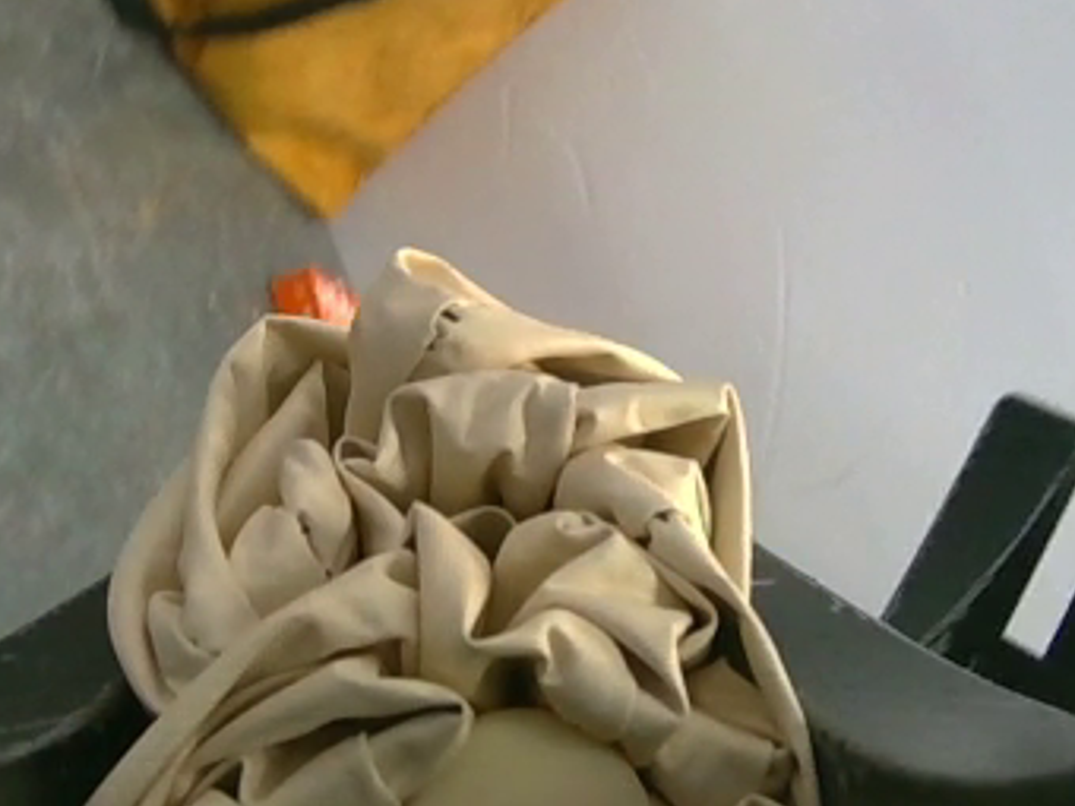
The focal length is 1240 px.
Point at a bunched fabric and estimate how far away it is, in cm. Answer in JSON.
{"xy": [456, 668], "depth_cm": 8.2}
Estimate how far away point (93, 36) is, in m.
0.583
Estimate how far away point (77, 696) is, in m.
0.078
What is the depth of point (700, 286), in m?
0.821
